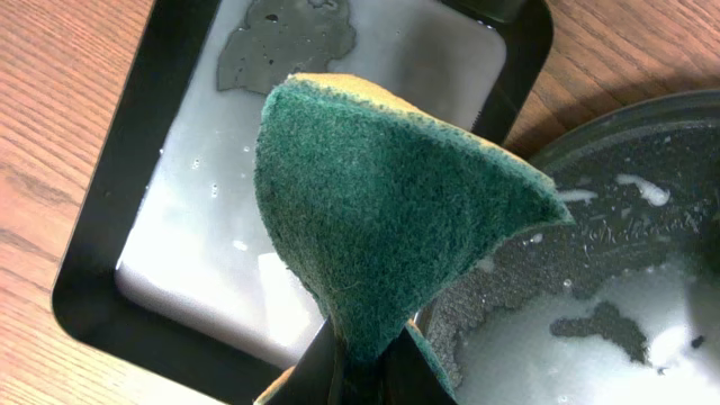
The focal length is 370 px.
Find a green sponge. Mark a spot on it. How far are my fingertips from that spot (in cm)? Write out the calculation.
Where the fingertips would meet: at (358, 331), depth ≈ 9.5 cm
Green sponge: at (396, 197), depth ≈ 6.9 cm
Forward = object depth - fingertip depth = 6.9 - 9.5 = -2.6 cm
Right of the fingertips ≈ 0.8 cm
Down from the fingertips ≈ -3.5 cm
Total distance = √(forward² + right² + down²) = √((-2.6)² + 0.8² + (-3.5)²) = 4.4 cm
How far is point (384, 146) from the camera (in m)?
0.069
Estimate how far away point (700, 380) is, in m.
0.243
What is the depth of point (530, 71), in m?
0.190
